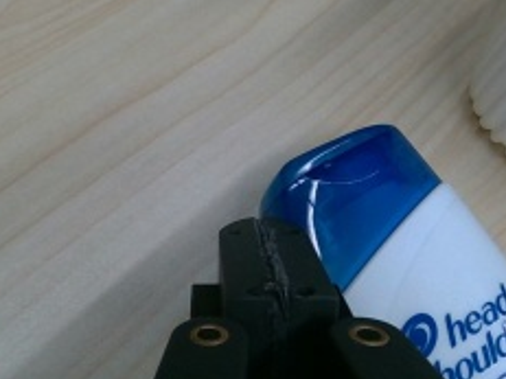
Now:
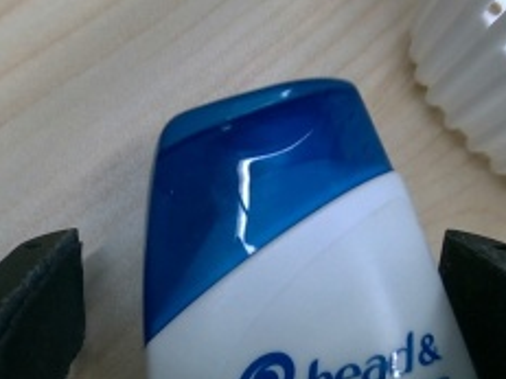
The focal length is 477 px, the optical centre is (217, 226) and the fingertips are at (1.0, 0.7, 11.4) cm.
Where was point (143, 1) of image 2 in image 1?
[274, 71]
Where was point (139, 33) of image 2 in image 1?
[275, 93]
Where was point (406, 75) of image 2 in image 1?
[471, 123]
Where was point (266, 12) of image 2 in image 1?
[363, 79]
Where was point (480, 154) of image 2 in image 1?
out of view
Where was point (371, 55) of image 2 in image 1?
[443, 109]
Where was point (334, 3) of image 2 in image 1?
[409, 74]
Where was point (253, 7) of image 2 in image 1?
[353, 76]
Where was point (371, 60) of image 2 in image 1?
[443, 112]
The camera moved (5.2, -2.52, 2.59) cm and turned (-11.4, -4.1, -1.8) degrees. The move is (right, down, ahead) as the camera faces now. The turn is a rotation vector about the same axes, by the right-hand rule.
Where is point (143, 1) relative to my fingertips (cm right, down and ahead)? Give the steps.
In image 1: (274, 71)
Lens distortion: small
Without the rotation = (274, 71) rotated by (11.4, 4.1, 1.8) degrees = (323, -43)
Shift in x = 323 - 143 = 180 px
Pixels from centre = 323 - 217 = 106 px
Depth = (focal length * move right - pixels from centre * move ahead) / shift = (477 * 5.2 - 106 * 2.59) / 180 = (2480.4 - 274.54) / 180 = 2205.86 / 180 = 12.3 cm
Right of the camera = (x - centre x) * depth / focal length = (143 - 217) * 12.3 / 477 = -1.9 cm
Down from the camera = (y - centre y) * depth / focal length = (1 - 226) * 12.3 / 477 = -5.8 cm
Offset = (right, down, depth) - fingertips = (-1.9, -5.8, 12.3) - (1.0, 0.7, 11.4) = (-2.9, -6.5, 0.9) cm
If I closed now, would that point be between the fingertips? no
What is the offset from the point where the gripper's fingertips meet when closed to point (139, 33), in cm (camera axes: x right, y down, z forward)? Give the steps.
In image 1: (275, 93)
Lens distortion: small
Without the rotation = (275, 93) rotated by (11.4, 4.1, 1.8) degrees = (322, -17)
Shift in x = 322 - 139 = 183 px
Pixels from centre = 322 - 217 = 105 px
Depth = (focal length * move right - pixels from centre * move ahead) / shift = (477 * 5.2 - 105 * 2.59) / 183 = (2480.4 - 271.95) / 183 = 2208.45 / 183 = 12.1 cm
Right of the camera = (x - centre x) * depth / focal length = (139 - 217) * 12.1 / 477 = -2.0 cm
Down from the camera = (y - centre y) * depth / focal length = (33 - 226) * 12.1 / 477 = -4.9 cm
Offset = (right, down, depth) - fingertips = (-2.0, -4.9, 12.1) - (1.0, 0.7, 11.4) = (-3.0, -5.6, 0.7) cm
If I closed now, would that point be between the fingertips? no
